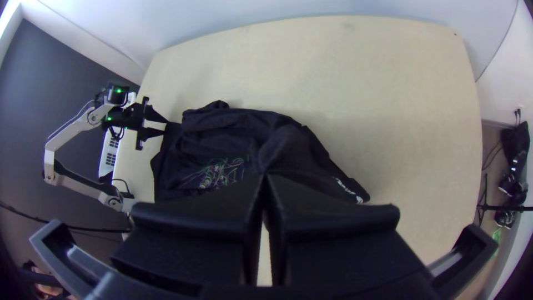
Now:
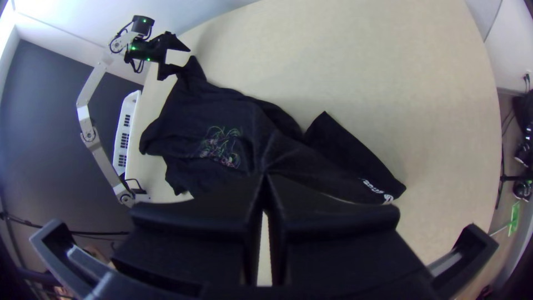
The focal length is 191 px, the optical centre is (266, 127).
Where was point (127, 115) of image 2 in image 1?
hidden
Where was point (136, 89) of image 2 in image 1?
[131, 91]
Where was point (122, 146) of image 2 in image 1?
[112, 145]
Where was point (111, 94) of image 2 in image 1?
hidden
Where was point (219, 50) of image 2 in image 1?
[218, 68]
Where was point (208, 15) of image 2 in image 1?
[210, 29]
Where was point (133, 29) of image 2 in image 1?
moved
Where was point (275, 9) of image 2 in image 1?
[277, 35]
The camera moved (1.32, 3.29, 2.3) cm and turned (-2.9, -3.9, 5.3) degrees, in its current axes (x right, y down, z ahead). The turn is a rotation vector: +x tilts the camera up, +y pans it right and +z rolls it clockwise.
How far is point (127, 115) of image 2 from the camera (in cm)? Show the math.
Same point in image 1: hidden, so can't triangulate
Depth by eye ≈ 102.2 cm
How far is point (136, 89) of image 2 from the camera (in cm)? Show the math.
Same point in image 1: (131, 91)
Lens distortion: too large to triangulate
Depth by eye ≈ 150.9 cm
